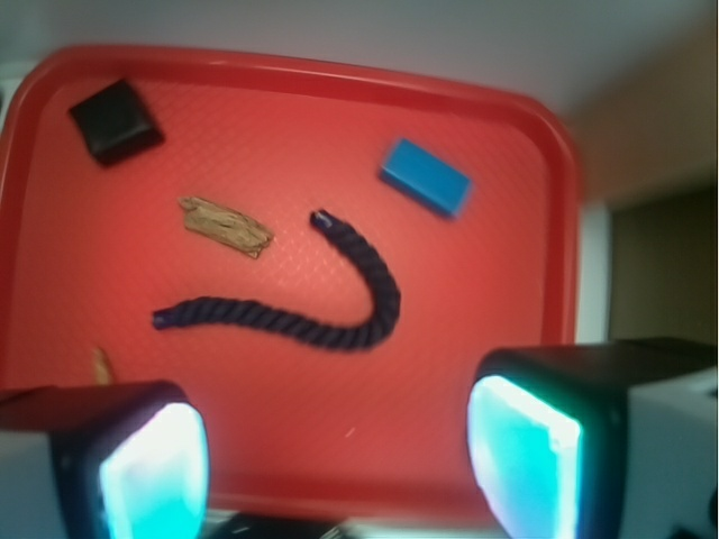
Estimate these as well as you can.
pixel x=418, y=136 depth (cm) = 27
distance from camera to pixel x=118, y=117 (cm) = 23
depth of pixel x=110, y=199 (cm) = 24
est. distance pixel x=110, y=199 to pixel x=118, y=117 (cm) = 5
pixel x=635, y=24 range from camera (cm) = 19
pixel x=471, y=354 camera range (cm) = 27
